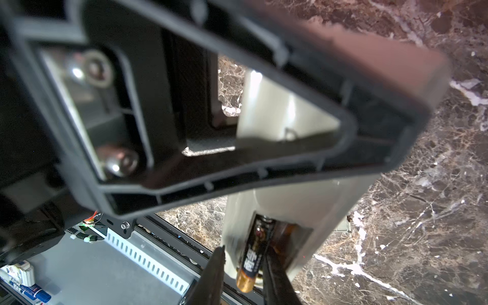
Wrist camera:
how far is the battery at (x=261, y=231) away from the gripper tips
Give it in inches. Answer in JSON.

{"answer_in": 1.2}

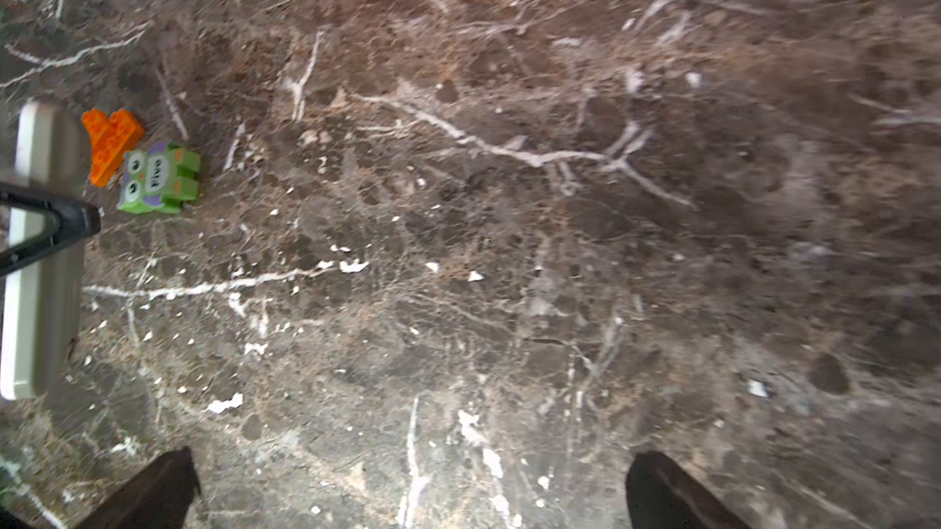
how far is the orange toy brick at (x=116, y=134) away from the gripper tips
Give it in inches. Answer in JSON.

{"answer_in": 16.6}

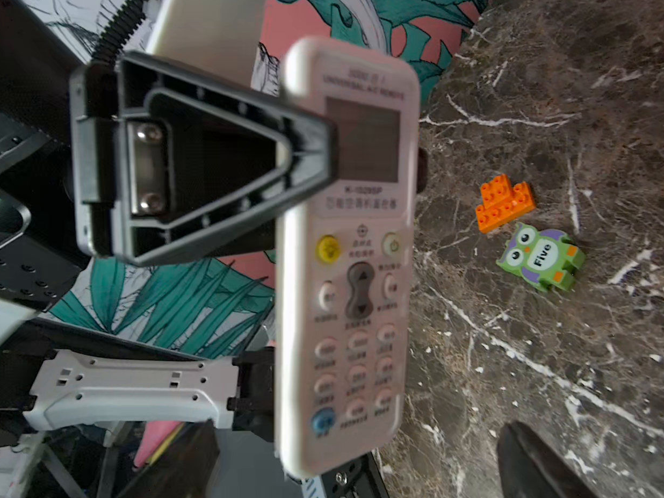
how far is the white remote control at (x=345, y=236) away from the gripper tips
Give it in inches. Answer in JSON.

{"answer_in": 2.1}

